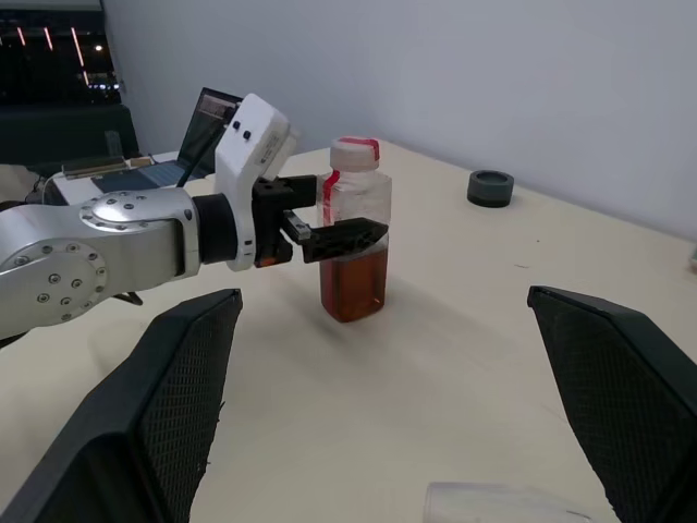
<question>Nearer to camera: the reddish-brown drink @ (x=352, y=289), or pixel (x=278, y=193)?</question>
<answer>pixel (x=278, y=193)</answer>
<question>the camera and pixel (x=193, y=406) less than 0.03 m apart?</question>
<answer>No.</answer>
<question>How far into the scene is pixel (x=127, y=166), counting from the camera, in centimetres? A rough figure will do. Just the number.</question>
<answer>102</answer>
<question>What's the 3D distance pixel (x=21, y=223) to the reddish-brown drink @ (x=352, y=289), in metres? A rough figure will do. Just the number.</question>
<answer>0.23</answer>
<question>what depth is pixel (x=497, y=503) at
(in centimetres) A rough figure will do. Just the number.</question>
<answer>25</answer>
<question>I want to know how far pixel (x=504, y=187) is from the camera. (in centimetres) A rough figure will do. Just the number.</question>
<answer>58</answer>
